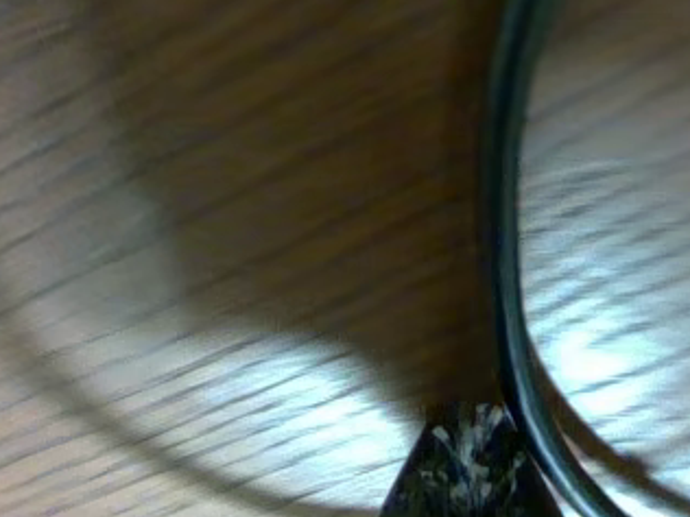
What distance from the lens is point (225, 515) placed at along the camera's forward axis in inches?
4.32

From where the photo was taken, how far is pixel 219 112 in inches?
3.02

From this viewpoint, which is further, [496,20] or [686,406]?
[686,406]

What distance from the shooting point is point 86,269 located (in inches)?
3.50

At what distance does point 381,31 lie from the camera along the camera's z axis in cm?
6.9

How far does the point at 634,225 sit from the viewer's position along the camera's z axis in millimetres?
76

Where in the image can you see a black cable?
(509, 236)

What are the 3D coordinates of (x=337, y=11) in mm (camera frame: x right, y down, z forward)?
(-1, -24, 69)

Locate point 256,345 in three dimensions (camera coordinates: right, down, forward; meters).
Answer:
(-0.011, 0.011, 0.092)

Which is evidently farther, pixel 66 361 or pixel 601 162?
pixel 66 361

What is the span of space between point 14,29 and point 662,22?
6.4 cm

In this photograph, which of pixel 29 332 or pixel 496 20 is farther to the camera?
pixel 29 332

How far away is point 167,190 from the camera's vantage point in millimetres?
82

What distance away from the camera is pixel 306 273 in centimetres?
8.5

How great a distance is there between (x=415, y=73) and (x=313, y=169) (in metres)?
0.015

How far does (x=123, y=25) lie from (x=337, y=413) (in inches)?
2.12

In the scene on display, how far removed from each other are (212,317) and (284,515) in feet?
0.119

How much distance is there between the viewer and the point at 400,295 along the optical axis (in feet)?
0.276
